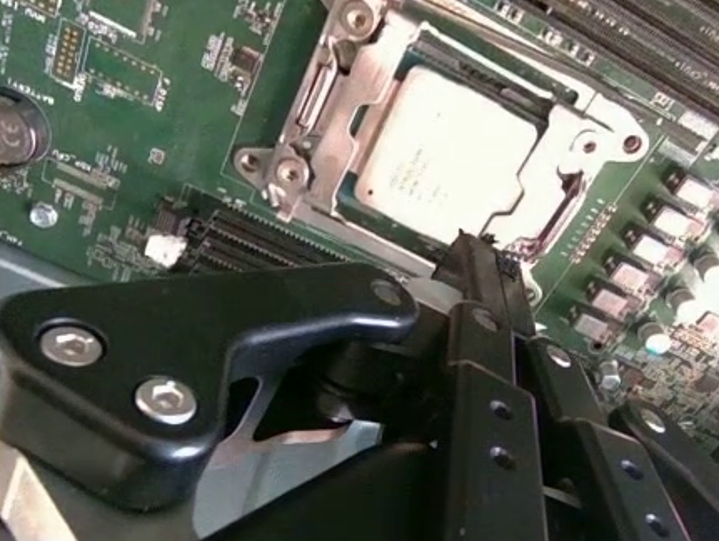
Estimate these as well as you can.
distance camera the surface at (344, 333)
0.102 meters
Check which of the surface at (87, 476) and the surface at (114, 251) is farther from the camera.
The surface at (114, 251)
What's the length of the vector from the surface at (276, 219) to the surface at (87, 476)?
0.142 meters
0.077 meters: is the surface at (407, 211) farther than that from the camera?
Yes
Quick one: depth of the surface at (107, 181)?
0.209 meters
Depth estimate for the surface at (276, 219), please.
0.208 meters
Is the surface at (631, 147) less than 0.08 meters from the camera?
No
